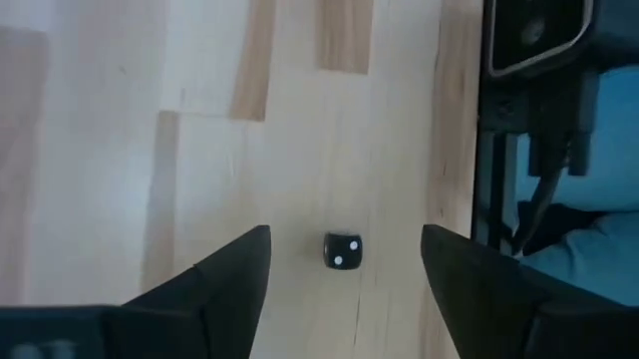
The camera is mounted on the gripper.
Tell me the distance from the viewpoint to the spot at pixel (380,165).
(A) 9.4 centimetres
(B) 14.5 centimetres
(B) 14.5 centimetres
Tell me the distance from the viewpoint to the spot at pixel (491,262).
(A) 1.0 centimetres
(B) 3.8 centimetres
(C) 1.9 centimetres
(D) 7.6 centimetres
(D) 7.6 centimetres
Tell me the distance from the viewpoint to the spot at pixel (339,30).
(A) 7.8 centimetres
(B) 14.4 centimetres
(B) 14.4 centimetres
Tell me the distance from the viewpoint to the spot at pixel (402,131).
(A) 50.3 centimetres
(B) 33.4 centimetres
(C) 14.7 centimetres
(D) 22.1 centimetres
(C) 14.7 centimetres
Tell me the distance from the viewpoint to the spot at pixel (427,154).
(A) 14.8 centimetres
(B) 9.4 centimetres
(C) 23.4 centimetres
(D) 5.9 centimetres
(A) 14.8 centimetres
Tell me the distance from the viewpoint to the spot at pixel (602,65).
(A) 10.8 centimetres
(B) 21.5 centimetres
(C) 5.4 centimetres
(A) 10.8 centimetres
